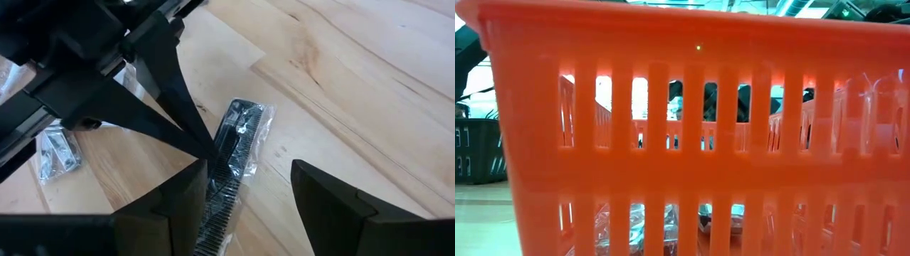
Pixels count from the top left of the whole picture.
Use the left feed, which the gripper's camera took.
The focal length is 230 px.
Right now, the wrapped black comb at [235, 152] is 6 cm from the gripper tips.
